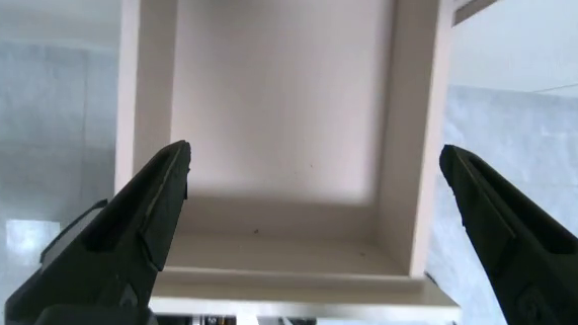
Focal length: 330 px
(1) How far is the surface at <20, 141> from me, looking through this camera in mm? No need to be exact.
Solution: Close to 844 mm.
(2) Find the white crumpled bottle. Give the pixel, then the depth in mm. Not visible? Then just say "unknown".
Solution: unknown
